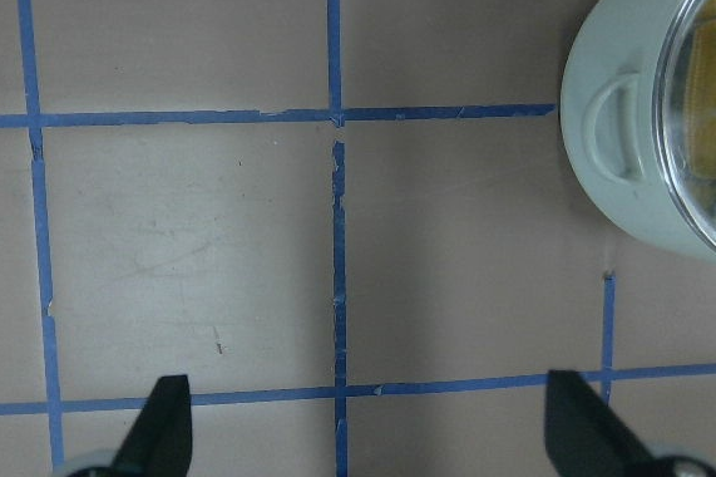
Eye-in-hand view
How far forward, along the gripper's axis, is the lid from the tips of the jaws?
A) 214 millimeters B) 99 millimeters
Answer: A) 214 millimeters
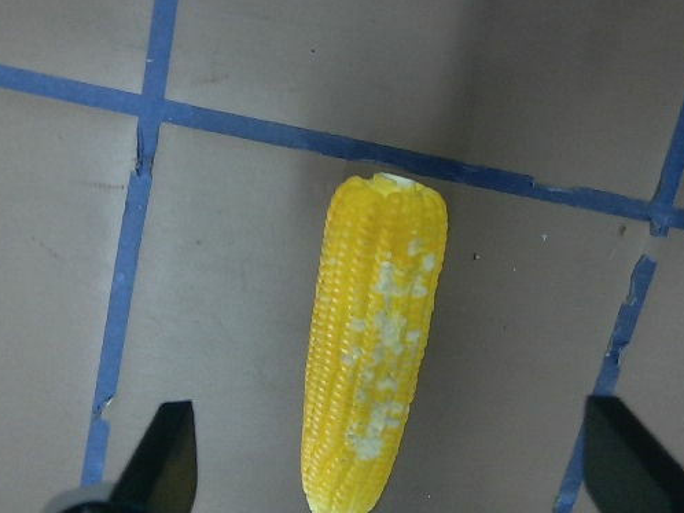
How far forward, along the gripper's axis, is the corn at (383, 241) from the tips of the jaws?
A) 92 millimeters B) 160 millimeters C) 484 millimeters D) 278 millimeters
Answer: A) 92 millimeters
